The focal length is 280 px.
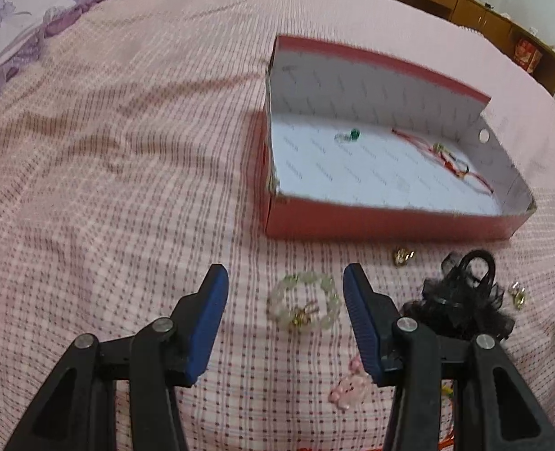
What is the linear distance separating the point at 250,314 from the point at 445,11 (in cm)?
264.6

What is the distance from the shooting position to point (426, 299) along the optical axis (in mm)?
148

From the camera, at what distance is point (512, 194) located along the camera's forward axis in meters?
0.23

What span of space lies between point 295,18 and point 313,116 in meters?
0.37

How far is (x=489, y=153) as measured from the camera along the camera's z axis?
0.858 feet

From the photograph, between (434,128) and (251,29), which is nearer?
(434,128)

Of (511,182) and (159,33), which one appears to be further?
(159,33)

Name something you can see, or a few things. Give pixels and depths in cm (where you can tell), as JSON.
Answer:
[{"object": "red cardboard box", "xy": [386, 225], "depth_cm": 17.5}, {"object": "black lace hair tie", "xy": [463, 299]}, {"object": "pale green bead bracelet", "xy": [304, 302]}, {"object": "red cord bracelet", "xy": [449, 158]}]

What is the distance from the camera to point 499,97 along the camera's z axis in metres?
0.43

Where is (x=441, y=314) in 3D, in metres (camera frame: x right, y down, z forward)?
(0.101, 0.057, 0.144)

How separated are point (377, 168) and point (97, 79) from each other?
0.34 meters

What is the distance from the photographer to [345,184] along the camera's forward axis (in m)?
0.23

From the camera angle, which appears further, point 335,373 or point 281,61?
point 281,61

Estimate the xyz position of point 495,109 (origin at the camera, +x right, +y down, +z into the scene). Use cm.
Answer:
(43.4, -22.0, 38.5)

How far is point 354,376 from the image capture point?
0.14m

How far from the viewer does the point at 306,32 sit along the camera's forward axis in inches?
16.47

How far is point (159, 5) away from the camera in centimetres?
44.4

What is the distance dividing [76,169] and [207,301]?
7.98 inches
